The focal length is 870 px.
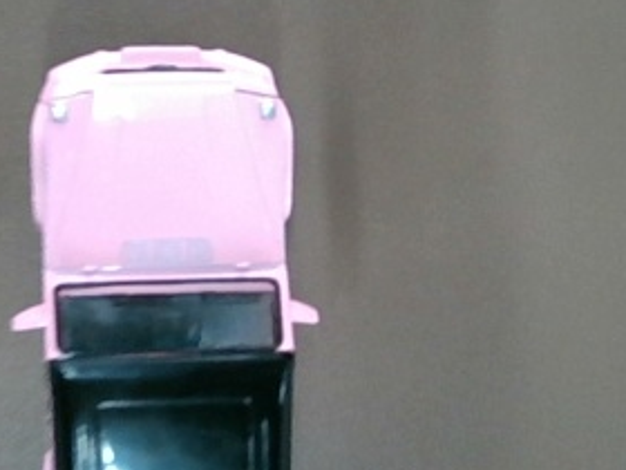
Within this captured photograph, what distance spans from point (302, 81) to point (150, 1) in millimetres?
37

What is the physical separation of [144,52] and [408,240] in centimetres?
7.5

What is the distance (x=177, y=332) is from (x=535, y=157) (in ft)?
0.325

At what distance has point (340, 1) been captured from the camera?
0.613ft

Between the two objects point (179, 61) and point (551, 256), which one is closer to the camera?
point (179, 61)

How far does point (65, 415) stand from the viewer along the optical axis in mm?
143

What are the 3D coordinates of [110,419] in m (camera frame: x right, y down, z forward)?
(-0.034, 0.031, 0.144)

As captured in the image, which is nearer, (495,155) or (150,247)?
(150,247)

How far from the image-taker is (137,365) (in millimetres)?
144

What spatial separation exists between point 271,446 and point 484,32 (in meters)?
0.102

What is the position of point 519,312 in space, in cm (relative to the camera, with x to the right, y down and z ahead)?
(4.7, 1.8, 21.5)

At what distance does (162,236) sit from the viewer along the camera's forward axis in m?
0.154

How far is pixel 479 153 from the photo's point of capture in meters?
0.203

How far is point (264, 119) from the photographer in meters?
0.165

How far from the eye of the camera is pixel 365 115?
19.5 cm

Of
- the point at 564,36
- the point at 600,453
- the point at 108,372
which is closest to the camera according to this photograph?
the point at 108,372

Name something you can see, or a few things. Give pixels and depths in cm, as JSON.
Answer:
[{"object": "pink jeep toy", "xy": [168, 204], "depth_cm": 15.5}]

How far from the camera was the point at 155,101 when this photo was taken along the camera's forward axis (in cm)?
15.5
